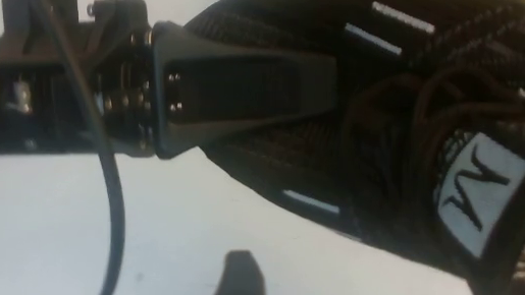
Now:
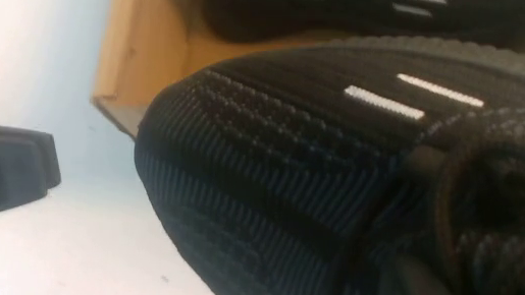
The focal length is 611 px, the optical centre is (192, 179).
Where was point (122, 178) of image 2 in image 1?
hidden
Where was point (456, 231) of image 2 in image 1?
moved
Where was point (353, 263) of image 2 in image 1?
moved
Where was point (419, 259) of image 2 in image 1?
on the gripper
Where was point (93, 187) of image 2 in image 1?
hidden
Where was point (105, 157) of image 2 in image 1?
hidden
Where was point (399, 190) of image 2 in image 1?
moved
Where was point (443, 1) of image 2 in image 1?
out of view
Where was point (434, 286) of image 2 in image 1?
on the gripper
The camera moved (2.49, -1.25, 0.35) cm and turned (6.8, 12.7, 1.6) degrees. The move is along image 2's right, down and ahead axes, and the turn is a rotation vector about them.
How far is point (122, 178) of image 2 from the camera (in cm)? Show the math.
In image 1: hidden, so can't triangulate
Estimated depth ≈ 55.4 cm
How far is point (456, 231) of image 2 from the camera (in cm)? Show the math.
In image 1: it moved, so can't triangulate
Estimated depth ≈ 11.4 cm
